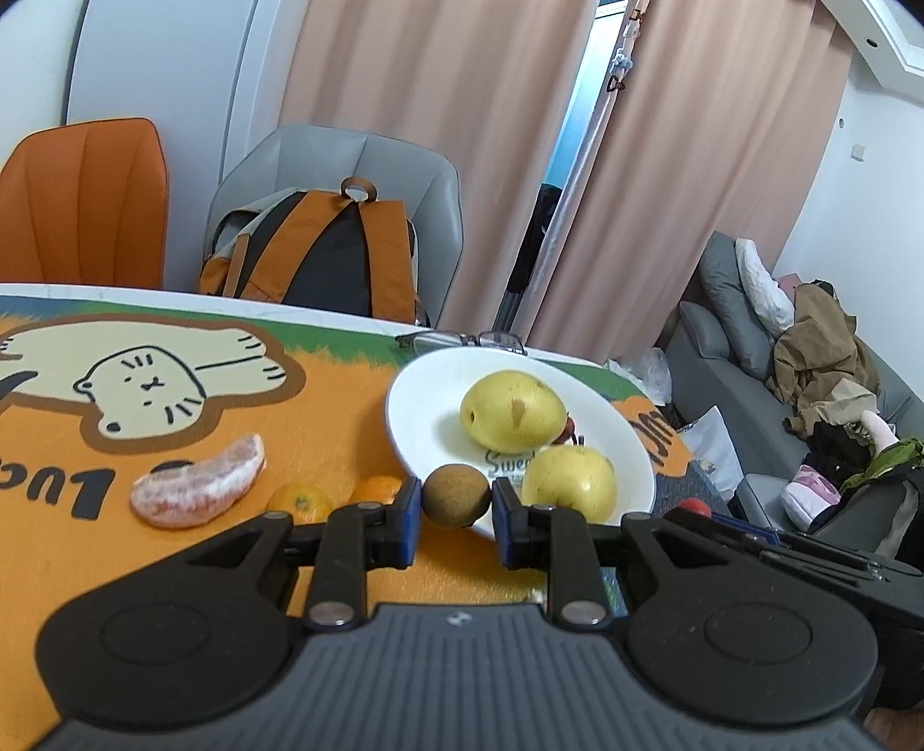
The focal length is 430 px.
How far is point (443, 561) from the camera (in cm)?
23.8
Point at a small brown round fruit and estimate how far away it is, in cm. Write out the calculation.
Position in the image: (457, 495)
Edges: (456, 464), (456, 528)
Size in the image = 528 − 464 = 64 px
True size ≈ 2.2 cm
Distance from the camera = focal length × true size ÷ size in the image = 430 × 2.2 ÷ 64 = 14.8 cm
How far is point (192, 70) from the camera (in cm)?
60.8
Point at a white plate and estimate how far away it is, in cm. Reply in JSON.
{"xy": [422, 416], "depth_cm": 30.5}
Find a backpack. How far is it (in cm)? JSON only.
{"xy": [324, 255], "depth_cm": 60.9}
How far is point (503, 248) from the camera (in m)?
1.532
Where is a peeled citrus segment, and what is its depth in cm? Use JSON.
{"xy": [200, 494], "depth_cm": 19.5}
